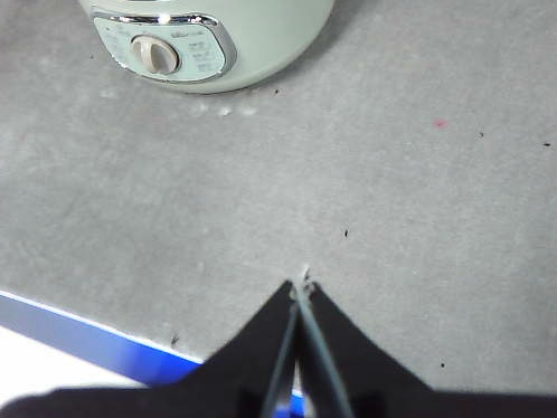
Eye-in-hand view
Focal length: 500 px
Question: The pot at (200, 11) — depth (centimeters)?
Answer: In this image, the depth of the pot at (200, 11) is roughly 38 centimeters.

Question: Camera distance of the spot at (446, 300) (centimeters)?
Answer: The z-distance from the camera to the spot at (446, 300) is 38 centimeters.

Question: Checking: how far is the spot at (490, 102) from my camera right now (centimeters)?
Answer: From the lens, the spot at (490, 102) is about 44 centimeters away.

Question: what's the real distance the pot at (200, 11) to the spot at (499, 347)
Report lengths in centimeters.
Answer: The direct distance between the pot at (200, 11) and the spot at (499, 347) works out to 33 centimeters.

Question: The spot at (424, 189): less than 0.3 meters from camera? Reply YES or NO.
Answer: NO

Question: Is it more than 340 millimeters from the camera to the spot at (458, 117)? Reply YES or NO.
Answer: YES

